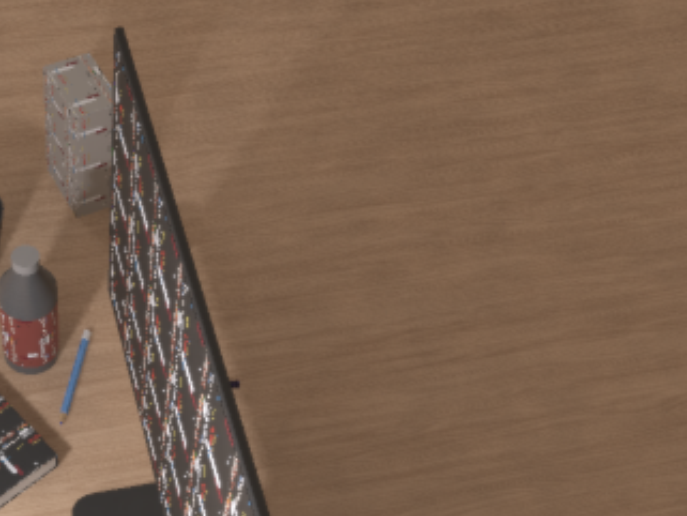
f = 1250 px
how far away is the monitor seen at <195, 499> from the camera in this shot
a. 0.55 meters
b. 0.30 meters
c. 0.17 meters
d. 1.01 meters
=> d
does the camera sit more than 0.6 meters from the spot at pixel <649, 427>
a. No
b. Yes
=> b
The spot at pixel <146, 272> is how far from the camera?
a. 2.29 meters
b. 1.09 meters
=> b
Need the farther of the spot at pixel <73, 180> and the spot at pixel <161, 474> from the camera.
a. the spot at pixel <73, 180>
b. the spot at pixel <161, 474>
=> a
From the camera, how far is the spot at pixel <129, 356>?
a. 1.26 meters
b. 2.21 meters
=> a
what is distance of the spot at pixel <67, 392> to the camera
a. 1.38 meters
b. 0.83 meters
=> a
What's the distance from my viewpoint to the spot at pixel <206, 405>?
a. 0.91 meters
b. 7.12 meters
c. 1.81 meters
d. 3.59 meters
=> a
